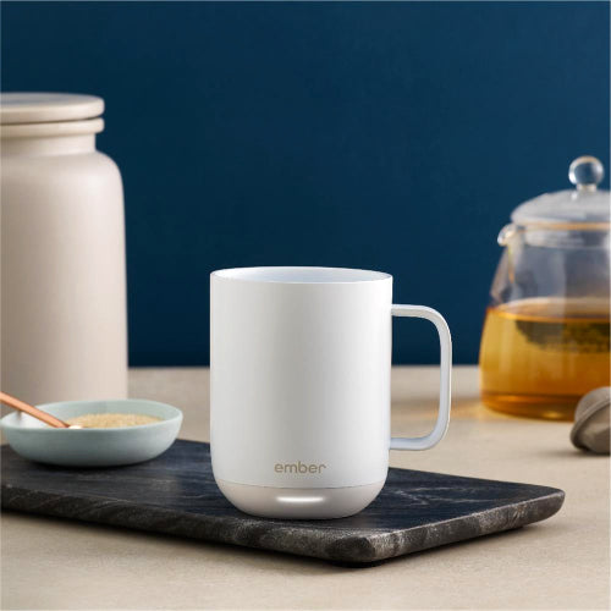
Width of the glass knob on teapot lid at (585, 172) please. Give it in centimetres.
2.2

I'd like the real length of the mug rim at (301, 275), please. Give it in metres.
0.083

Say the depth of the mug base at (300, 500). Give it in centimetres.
90.8

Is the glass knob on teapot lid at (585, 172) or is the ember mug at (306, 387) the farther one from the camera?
glass knob on teapot lid

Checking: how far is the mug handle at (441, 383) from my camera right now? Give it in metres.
0.937

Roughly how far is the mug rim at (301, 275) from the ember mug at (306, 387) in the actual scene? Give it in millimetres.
75

